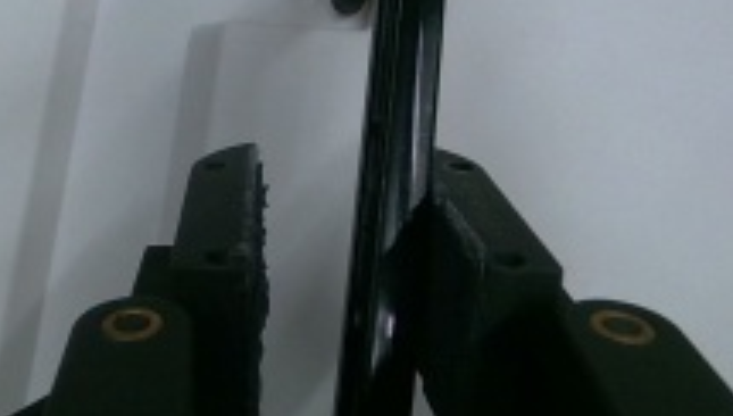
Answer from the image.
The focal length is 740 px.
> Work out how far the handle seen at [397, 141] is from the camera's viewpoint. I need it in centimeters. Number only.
8.5
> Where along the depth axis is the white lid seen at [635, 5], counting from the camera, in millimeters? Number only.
140
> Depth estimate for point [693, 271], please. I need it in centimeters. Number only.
13.5
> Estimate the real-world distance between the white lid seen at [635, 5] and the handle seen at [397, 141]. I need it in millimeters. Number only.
77
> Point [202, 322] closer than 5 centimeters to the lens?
no
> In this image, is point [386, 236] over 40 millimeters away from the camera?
yes
